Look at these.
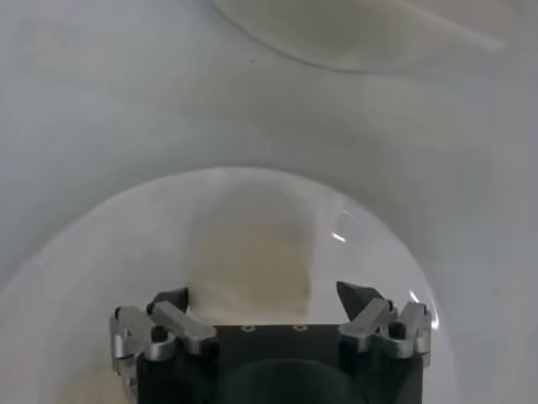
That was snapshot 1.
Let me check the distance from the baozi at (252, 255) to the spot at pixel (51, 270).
The direct distance between the baozi at (252, 255) and the spot at pixel (51, 270) works out to 12.0cm.
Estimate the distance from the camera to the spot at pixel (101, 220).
The distance between the camera and the spot at pixel (101, 220) comes out to 21.0cm.
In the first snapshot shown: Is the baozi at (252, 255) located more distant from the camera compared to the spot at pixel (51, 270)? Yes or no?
Yes.
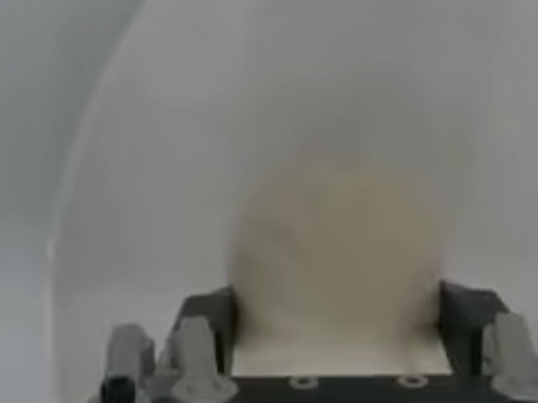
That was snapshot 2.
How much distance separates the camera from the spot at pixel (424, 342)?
From where the picture was taken, the spot at pixel (424, 342) is about 21.8cm away.
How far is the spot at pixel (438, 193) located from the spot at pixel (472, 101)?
The spot at pixel (438, 193) and the spot at pixel (472, 101) are 3.3cm apart.
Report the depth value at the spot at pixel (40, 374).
The camera depth at the spot at pixel (40, 374) is 25.5cm.
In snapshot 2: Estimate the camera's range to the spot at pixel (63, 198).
In camera coordinates, the spot at pixel (63, 198) has a depth of 23.2cm.
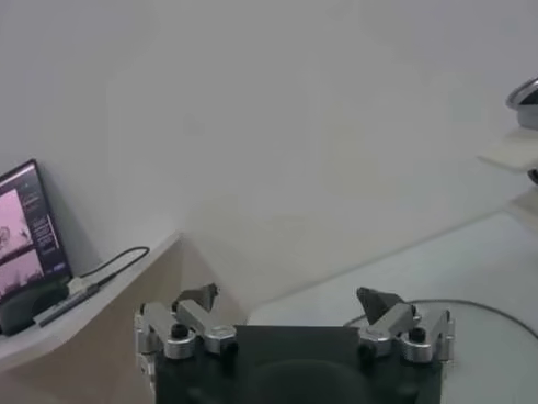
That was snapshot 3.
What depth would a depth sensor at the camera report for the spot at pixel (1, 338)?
Along the camera's viewing axis, the spot at pixel (1, 338) is 48.0cm out.
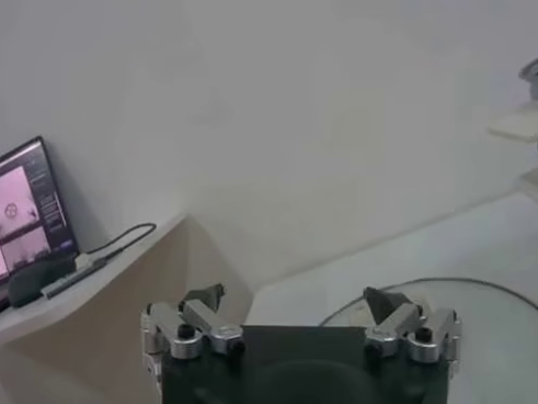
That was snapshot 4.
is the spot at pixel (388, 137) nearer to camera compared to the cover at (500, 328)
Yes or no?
No.
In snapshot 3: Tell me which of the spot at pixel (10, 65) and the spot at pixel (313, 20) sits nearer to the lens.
Of the two, the spot at pixel (10, 65) and the spot at pixel (313, 20), the one nearest the camera is the spot at pixel (313, 20).
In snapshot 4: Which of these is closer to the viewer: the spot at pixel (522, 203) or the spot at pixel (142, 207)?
Between the spot at pixel (522, 203) and the spot at pixel (142, 207), the one closer to the camera is the spot at pixel (522, 203).
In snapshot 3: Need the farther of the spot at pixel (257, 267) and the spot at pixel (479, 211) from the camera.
Between the spot at pixel (479, 211) and the spot at pixel (257, 267), the one that lies farther from the camera is the spot at pixel (257, 267).
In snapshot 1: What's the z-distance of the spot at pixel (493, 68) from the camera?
Looking through the camera, the spot at pixel (493, 68) is about 32.4cm away.
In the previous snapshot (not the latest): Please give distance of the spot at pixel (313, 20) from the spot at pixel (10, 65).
Straight-line distance, the spot at pixel (313, 20) to the spot at pixel (10, 65): 57.4cm.
